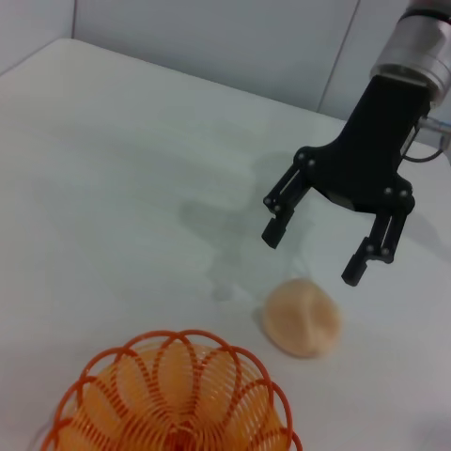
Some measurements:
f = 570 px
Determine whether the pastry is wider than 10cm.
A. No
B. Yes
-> A.
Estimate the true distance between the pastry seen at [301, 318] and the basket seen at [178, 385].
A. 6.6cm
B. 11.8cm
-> B.
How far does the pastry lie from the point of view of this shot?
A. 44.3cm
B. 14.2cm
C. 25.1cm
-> A.
